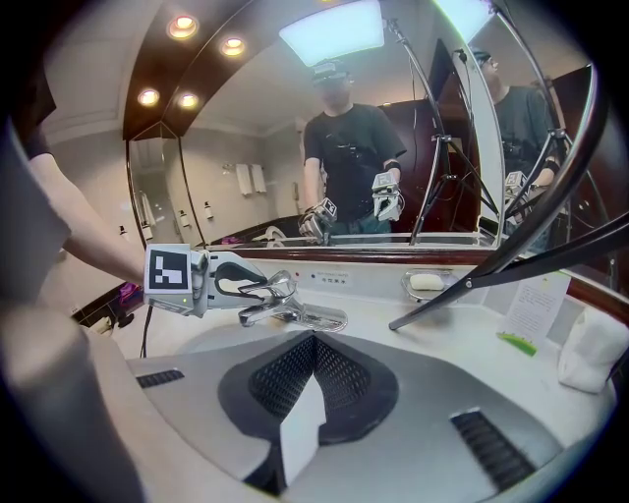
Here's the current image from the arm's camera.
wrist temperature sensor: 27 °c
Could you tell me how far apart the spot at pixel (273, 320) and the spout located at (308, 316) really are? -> Approx. 0.09 m
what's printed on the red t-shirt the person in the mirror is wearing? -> the t-shirt is dark, not red
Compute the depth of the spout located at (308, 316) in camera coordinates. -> Approx. 0.32 m
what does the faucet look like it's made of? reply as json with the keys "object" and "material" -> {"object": "faucet", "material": "chrome-plated metal"}
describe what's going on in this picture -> someone in a dark t-shirt and a cap is standing at a bathroom sink, using hand-held grippers with square black and white markers on them. one gripper is reaching toward the faucet, and a big mirror shows the person, some ceiling lights and towels on the far wall. soap in a dish, a card and a rolled white towel sit on the counter.
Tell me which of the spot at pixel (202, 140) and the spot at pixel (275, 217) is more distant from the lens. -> The spot at pixel (275, 217)
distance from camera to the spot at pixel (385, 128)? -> Approx. 0.60 m
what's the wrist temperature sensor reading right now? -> the wrist temperature sensor reads 27 °c.
